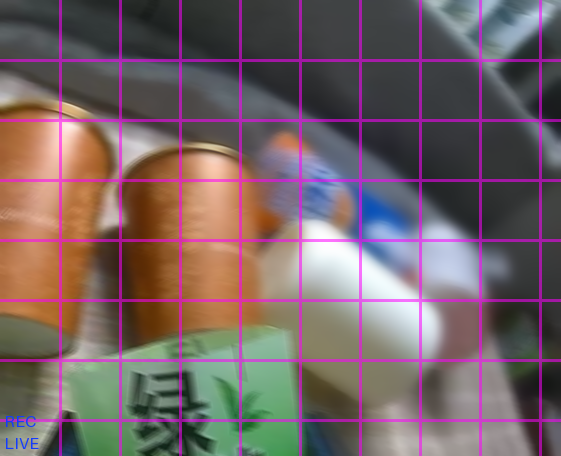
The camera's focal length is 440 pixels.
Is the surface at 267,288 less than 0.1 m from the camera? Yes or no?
No
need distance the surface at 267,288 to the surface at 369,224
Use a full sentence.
The distance of the surface at 267,288 from the surface at 369,224 is about 0.104 m.
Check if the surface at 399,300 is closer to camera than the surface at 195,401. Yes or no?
No
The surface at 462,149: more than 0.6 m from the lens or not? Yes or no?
No
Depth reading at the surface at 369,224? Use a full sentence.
The camera sees the surface at 369,224 at a depth of 0.283 m.
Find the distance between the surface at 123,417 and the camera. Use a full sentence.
The surface at 123,417 lies at roughly 0.081 m from the camera.
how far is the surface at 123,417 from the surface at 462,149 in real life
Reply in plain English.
Straight-line distance, the surface at 462,149 to the surface at 123,417: 0.439 m.
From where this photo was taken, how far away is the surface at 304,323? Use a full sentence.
The distance from the camera to the surface at 304,323 is 0.203 m.
